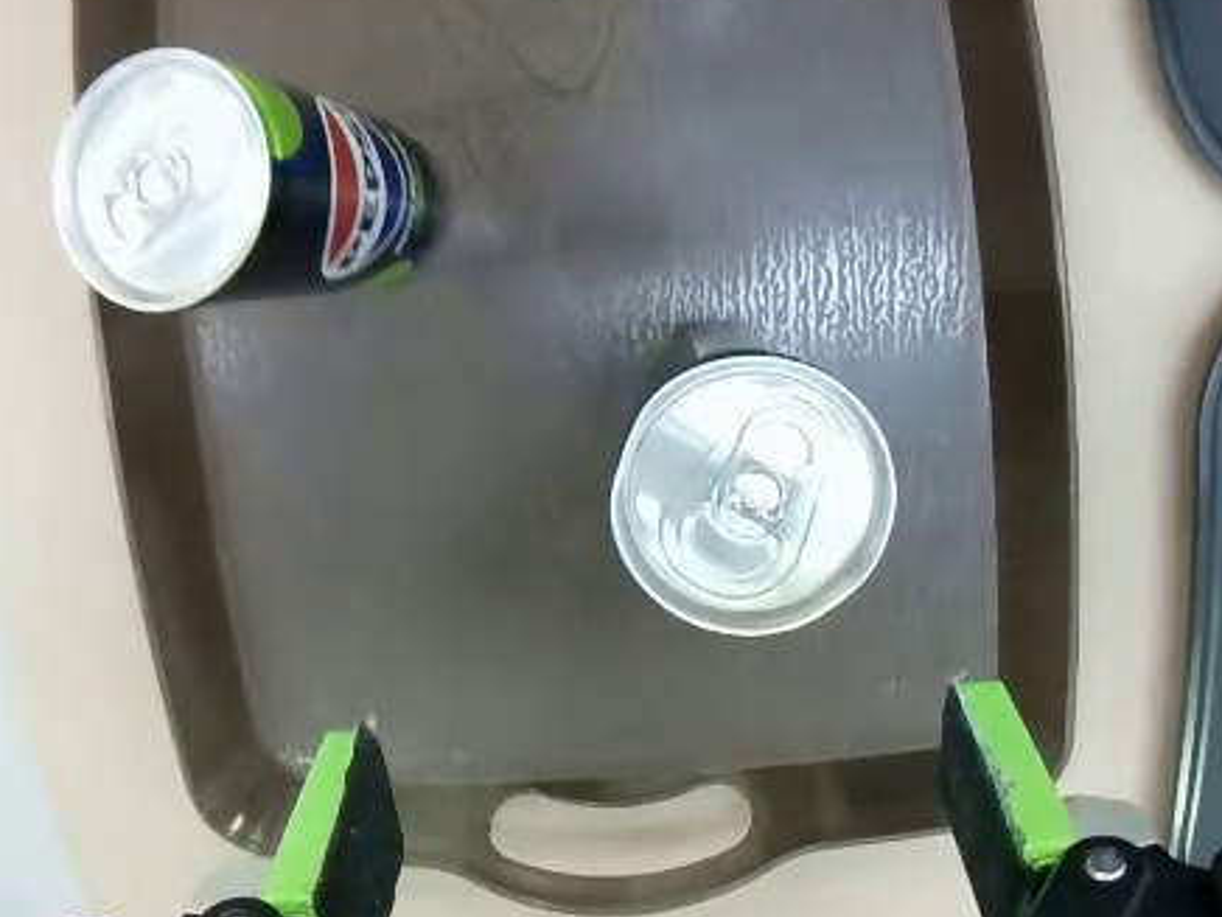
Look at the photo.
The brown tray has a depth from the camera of 30 cm.
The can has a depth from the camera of 18 cm.
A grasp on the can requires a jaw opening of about 5 cm.
